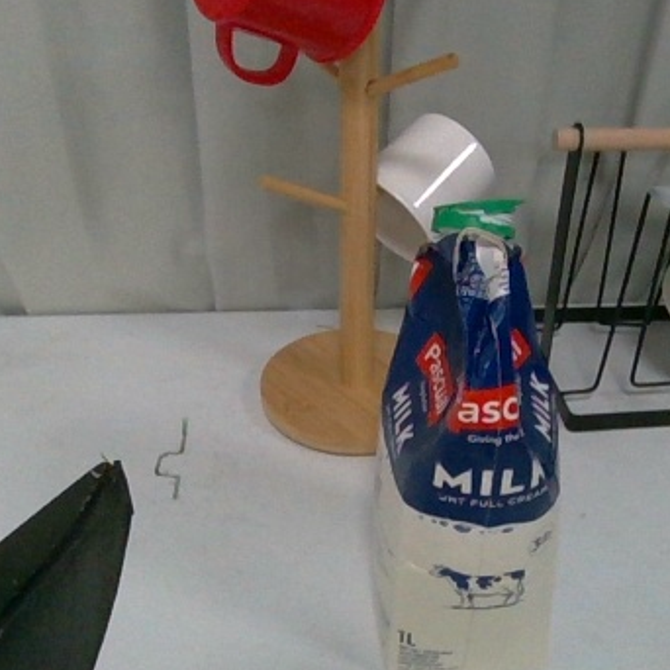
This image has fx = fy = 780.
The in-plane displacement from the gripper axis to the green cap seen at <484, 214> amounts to 34 mm right and 42 mm down.
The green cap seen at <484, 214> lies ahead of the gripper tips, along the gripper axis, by 180 mm.
